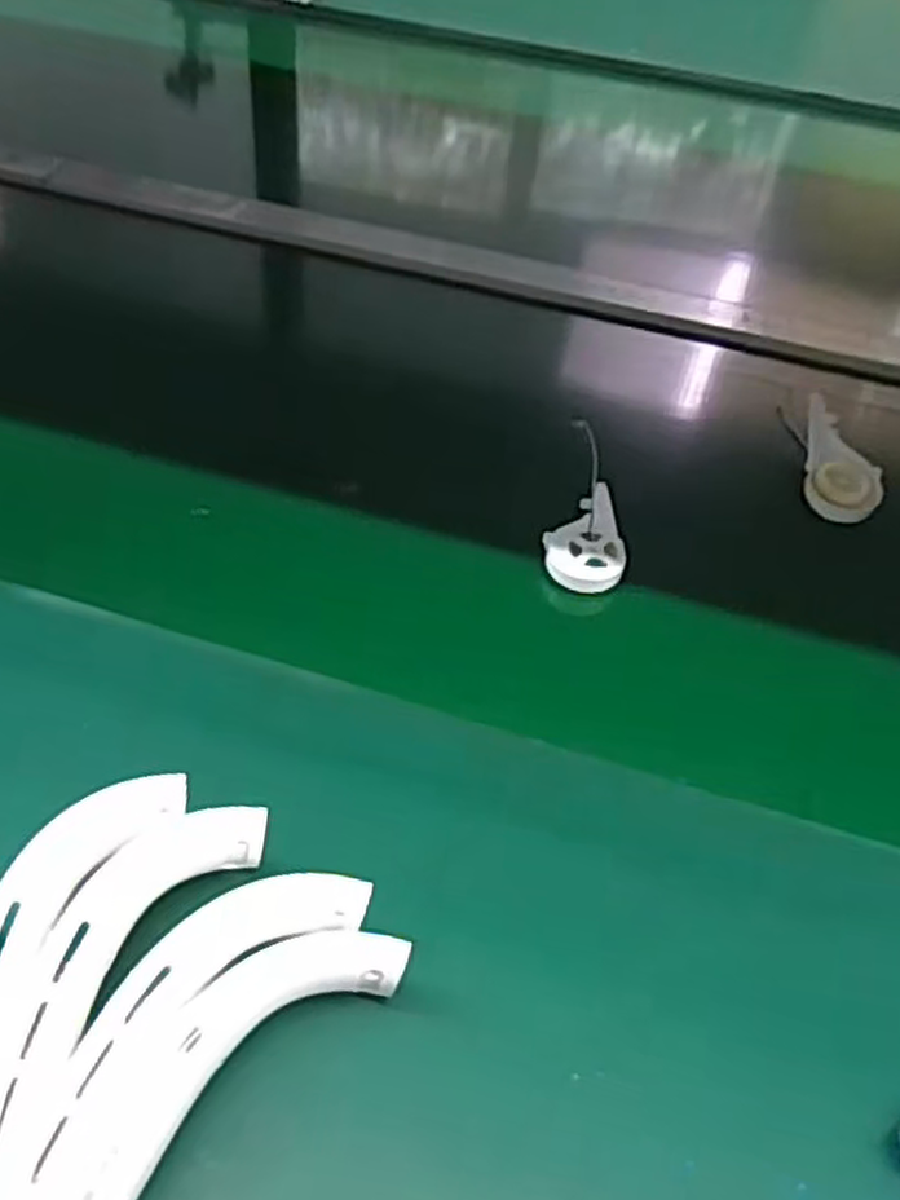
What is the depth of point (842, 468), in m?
0.627
